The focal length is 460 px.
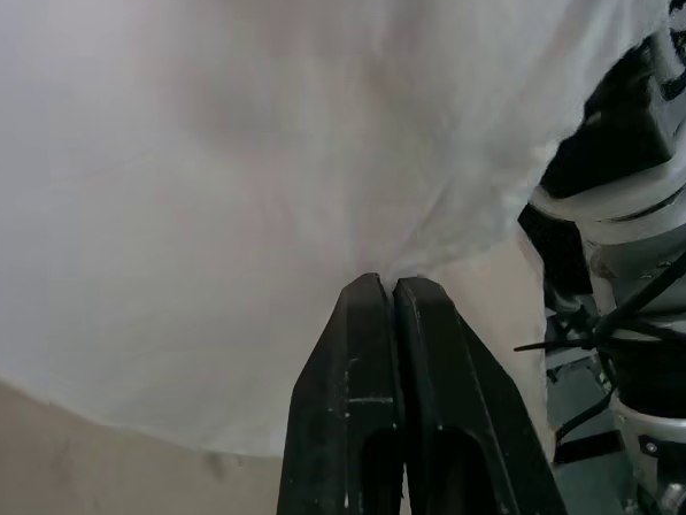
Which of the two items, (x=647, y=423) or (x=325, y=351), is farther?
(x=647, y=423)

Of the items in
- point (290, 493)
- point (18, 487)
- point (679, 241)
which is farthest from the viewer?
point (679, 241)

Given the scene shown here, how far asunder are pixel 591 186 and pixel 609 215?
0.026 m

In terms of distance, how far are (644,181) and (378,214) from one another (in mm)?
108

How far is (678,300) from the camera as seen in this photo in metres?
0.193

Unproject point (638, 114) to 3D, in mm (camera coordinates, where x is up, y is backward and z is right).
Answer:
(40, -124, 82)

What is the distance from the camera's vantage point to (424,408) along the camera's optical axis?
2.36 inches

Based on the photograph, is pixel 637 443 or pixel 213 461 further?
pixel 637 443

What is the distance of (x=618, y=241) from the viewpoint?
0.186 m

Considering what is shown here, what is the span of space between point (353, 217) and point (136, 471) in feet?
0.277

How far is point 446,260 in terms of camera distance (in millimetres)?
90

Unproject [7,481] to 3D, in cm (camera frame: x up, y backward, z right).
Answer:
(-4.7, -9.3, -7.0)

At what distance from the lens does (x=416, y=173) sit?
0.091 meters

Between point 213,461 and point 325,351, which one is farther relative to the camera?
point 213,461

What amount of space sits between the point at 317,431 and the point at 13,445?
80 millimetres

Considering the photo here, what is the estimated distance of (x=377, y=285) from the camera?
83 mm

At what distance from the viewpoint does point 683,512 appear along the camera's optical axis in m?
0.213

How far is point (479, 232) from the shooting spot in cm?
9.1

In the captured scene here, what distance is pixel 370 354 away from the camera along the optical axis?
6.7 cm

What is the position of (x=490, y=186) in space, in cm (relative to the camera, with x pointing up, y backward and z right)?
(1.4, -9.0, 2.9)

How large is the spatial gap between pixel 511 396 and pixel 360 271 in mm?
38

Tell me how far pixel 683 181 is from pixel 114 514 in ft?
0.635

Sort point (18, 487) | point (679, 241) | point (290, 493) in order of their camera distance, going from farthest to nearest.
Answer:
point (679, 241)
point (18, 487)
point (290, 493)
